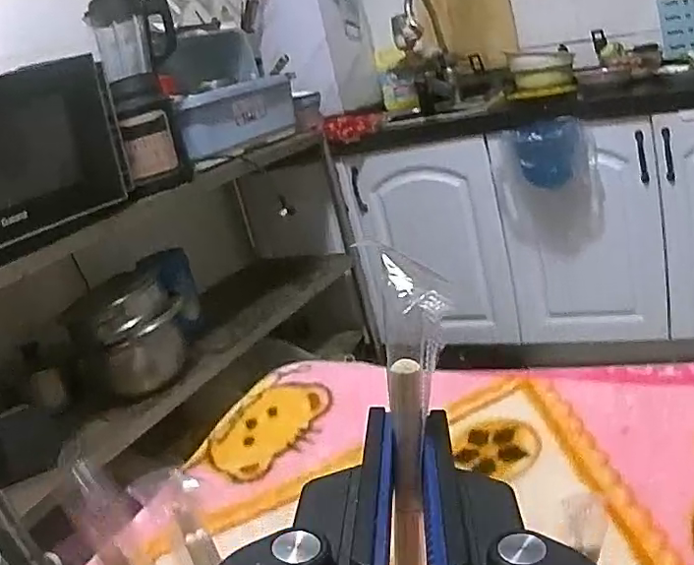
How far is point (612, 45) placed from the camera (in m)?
1.562

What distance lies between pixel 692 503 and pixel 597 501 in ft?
0.237

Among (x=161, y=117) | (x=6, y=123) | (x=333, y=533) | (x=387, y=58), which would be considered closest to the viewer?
(x=333, y=533)

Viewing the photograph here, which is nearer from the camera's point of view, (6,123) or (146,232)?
(6,123)

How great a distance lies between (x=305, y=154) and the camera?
1.626 m

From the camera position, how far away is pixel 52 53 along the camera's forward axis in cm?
128.0

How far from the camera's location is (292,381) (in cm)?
68.7

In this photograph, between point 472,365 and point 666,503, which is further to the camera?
point 472,365

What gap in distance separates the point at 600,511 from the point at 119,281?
1041mm

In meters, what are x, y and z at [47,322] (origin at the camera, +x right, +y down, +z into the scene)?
(-0.686, 0.090, 1.259)

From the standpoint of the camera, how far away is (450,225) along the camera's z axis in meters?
1.560

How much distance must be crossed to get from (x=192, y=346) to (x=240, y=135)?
511mm

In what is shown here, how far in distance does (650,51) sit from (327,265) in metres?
1.078

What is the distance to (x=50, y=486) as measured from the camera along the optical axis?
884mm

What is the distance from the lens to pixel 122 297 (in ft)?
3.547

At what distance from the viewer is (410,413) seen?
112 millimetres

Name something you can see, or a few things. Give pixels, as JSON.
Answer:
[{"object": "clear plastic sleeve", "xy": [413, 336]}]

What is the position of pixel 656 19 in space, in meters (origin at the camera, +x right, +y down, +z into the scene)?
(0.923, -0.808, 1.535)
